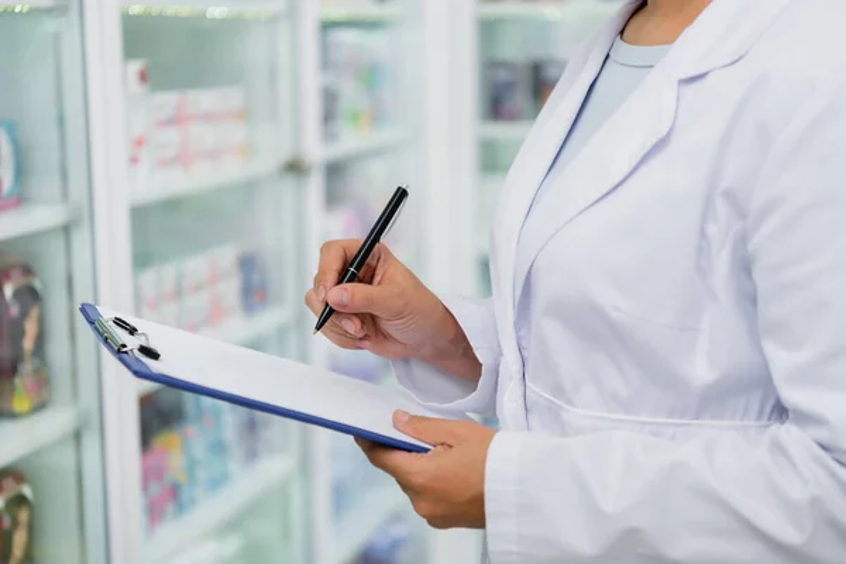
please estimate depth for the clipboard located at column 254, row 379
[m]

1.29 m

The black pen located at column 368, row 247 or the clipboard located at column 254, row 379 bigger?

The clipboard

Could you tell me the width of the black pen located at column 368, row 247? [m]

0.01 m

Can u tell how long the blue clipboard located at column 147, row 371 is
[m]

0.27 m

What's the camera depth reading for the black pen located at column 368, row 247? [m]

1.44 m

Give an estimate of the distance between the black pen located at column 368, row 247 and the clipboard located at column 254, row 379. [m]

0.20 m

